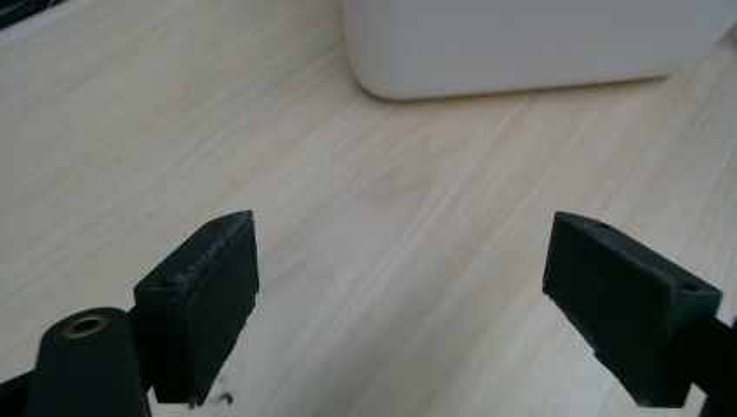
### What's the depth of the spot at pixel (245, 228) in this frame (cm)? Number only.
9.0

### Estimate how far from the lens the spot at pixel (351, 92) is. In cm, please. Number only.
26.6

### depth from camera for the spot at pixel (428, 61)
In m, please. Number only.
0.229

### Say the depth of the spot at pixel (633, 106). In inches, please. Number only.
9.9

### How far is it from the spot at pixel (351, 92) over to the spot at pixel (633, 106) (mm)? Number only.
191

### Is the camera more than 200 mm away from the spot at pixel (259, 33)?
Yes.

